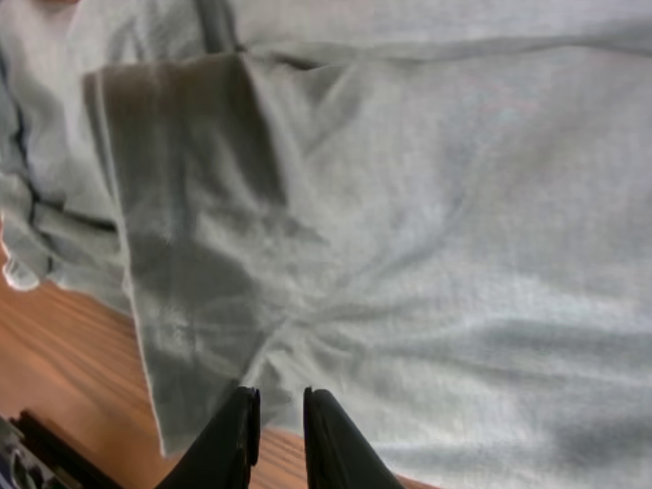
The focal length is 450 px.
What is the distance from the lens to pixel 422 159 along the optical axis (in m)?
0.126

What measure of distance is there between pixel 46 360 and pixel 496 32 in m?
0.420

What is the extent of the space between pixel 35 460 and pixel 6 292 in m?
0.170

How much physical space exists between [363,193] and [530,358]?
0.066 meters

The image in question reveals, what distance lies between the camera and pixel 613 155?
0.348 feet

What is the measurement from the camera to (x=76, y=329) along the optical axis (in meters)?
0.316

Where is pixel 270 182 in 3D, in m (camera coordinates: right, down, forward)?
(-0.019, -0.021, 0.153)

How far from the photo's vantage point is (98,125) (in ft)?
0.471

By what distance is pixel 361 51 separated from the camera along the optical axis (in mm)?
133

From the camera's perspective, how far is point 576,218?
0.367 feet

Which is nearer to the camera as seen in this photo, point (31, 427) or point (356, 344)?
point (356, 344)

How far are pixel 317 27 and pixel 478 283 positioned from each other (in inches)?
3.52

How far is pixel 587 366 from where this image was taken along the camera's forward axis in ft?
0.406

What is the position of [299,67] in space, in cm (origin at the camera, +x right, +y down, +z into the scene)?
(-0.9, -5.7, 14.4)

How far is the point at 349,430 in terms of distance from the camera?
7.2cm

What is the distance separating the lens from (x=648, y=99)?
4.00 inches

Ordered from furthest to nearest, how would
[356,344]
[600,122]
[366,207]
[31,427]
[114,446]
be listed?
[31,427], [114,446], [356,344], [366,207], [600,122]

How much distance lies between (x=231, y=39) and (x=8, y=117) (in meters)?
0.170

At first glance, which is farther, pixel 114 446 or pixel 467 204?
pixel 114 446

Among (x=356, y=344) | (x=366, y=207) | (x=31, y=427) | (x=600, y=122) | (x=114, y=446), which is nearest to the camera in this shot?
(x=600, y=122)

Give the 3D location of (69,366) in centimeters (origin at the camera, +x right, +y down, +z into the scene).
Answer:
(-21.1, 10.1, 34.9)

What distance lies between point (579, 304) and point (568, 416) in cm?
3.5

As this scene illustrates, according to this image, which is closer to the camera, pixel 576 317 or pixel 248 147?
pixel 576 317
